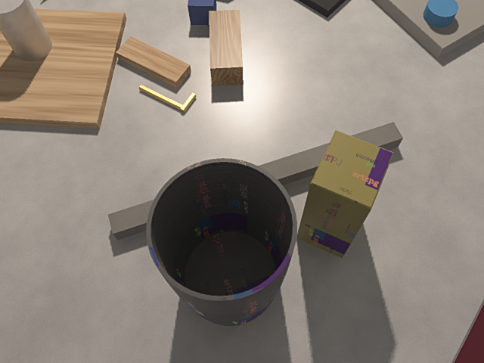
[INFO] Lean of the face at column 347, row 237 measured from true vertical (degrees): 0 deg
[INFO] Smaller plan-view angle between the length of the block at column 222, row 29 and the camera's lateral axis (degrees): 87 deg
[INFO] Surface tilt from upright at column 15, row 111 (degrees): 90 deg
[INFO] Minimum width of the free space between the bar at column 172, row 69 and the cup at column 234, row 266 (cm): 14.3 cm
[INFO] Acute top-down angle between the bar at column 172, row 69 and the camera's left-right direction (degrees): 31 deg
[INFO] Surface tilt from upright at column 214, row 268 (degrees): 90 deg
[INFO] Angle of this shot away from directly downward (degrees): 26 deg
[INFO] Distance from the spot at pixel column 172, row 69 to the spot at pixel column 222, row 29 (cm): 5.7 cm
